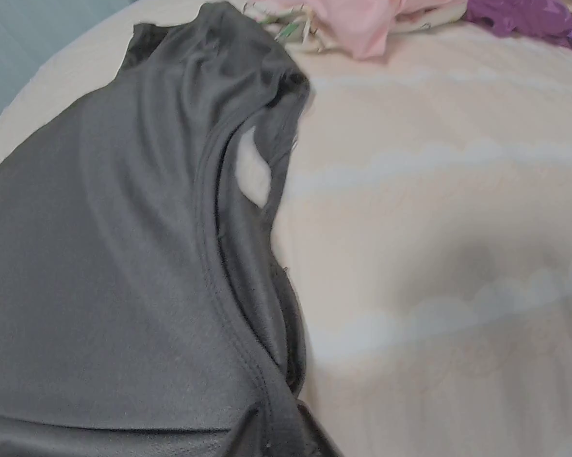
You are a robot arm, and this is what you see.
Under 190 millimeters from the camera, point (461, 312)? Yep.
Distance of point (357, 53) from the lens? 167 millimeters.
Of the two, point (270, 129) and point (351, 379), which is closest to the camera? Point (351, 379).
